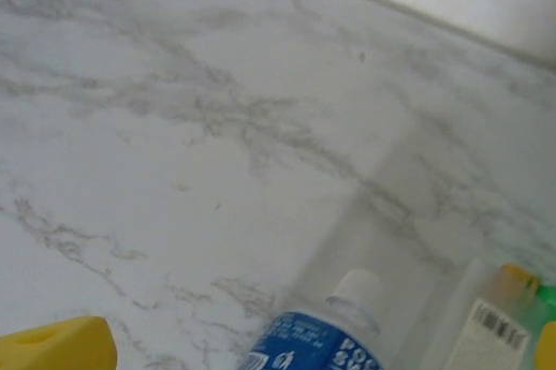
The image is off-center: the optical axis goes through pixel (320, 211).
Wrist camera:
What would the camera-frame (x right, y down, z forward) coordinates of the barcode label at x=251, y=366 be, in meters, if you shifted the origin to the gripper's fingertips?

(-0.031, 0.038, 0.087)

